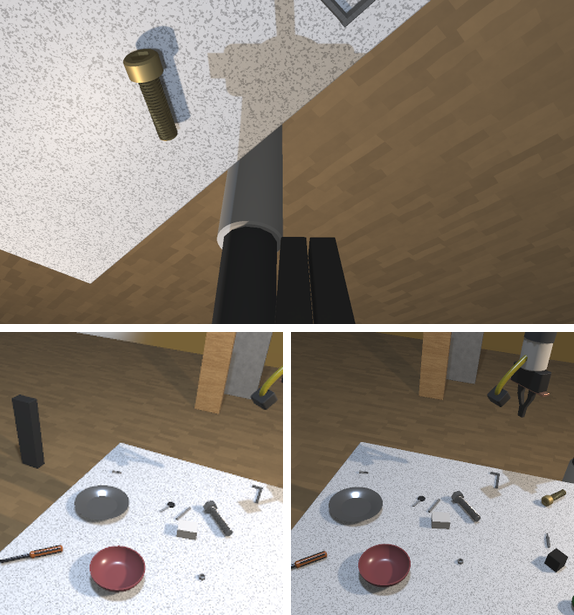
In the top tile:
What is the lateral distance, with direction, from the gripper tips to the hex key?
A. 38 millimeters to the right B. 38 millimeters to the left
=> A
What about the bolt, within 500 millimeters of the jaw tips?
A. No B. Yes
=> B
what's the forward distance to the hex key from the fingertips along the gripper's axis
A. 143 millimeters B. 88 millimeters C. 54 millimeters D. 232 millimeters
=> D
